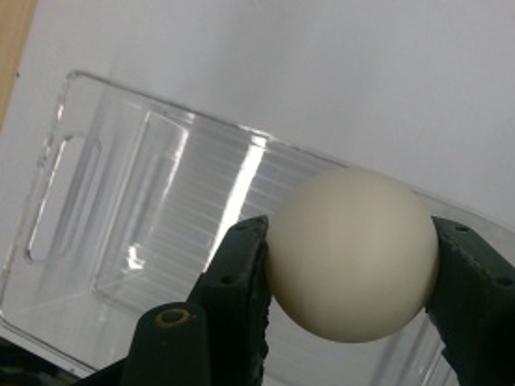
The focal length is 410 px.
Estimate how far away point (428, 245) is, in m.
0.080
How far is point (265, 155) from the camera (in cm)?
28.6
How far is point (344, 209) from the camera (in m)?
0.078
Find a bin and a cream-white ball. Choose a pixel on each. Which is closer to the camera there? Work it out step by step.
Bin: at (131, 204), depth: about 31.1 cm
Cream-white ball: at (351, 252), depth: about 7.4 cm
Compare the depths: 7.4 < 31.1
Closer to the camera: cream-white ball
